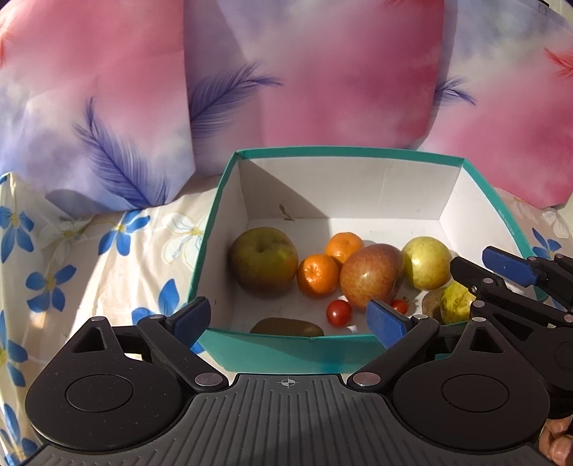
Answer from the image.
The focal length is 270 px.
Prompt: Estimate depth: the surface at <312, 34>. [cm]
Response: The depth is 29cm.

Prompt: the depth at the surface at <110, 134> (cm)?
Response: Around 30cm.

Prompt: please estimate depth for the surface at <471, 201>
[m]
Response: Maybe 0.27m.

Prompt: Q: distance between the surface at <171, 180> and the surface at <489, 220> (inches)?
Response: Close to 17in.

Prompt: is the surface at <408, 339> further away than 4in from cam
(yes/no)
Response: No

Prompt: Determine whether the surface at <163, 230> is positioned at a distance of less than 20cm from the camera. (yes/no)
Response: No

